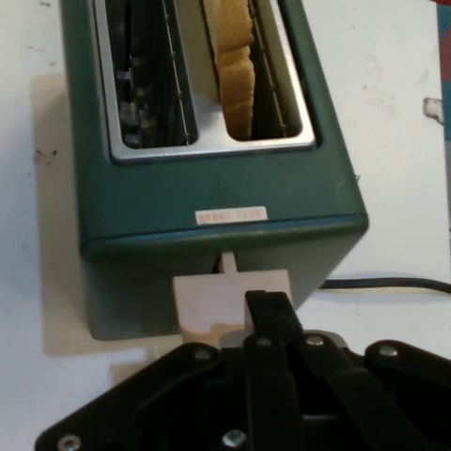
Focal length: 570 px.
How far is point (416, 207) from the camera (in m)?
0.437
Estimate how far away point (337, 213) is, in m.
0.248
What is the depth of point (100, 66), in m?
0.279
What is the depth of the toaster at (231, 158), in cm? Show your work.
True size ~ 12.4 cm
Edge pixels: (75, 170), (346, 150)
Apparent size = sqrt((346 - 75)**2 + (170 - 150)**2) = 272 px
Depth = focal length * true size / apparent size = 570 * 12.4 / 272 = 26.0 cm
